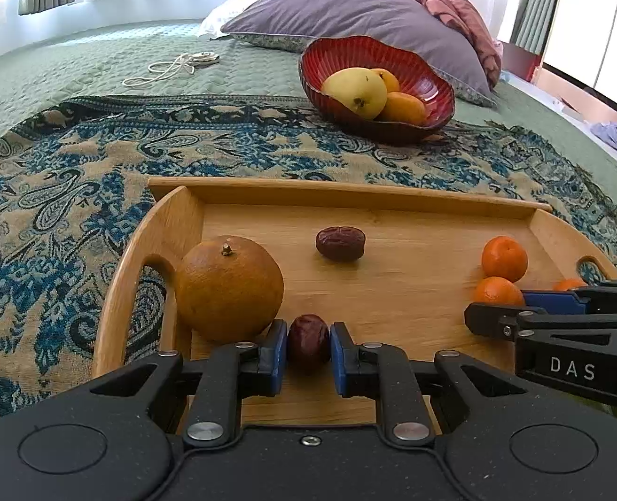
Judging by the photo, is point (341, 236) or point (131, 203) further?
point (131, 203)

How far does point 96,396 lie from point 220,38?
37.30 inches

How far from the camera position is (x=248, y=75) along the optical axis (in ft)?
1.79

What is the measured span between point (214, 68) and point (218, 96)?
195 mm

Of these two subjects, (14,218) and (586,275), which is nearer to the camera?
(14,218)

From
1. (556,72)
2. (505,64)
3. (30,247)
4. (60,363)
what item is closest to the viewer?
(60,363)

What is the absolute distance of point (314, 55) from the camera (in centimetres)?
42.4

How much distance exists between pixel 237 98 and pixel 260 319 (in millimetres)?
358

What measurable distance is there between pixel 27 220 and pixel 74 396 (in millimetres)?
227

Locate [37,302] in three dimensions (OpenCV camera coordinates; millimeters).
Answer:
(-161, 31, 161)

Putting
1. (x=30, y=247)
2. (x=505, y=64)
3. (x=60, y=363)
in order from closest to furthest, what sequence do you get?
(x=60, y=363), (x=30, y=247), (x=505, y=64)

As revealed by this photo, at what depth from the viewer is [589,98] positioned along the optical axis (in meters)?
0.98

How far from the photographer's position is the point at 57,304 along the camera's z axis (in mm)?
162

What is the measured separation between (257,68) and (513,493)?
68.1cm

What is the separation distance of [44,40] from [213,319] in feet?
5.70

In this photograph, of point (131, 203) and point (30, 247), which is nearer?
point (30, 247)

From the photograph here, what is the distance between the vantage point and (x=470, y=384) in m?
0.07

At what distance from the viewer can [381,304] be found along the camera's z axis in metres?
0.20

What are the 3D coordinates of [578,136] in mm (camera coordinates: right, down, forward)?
(735, -306, 706)

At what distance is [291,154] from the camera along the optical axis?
1.068 ft

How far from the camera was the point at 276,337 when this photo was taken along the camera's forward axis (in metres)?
0.12

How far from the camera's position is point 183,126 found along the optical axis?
34.2cm

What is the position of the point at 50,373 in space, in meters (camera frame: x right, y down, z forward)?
(-0.130, 0.063, 0.133)
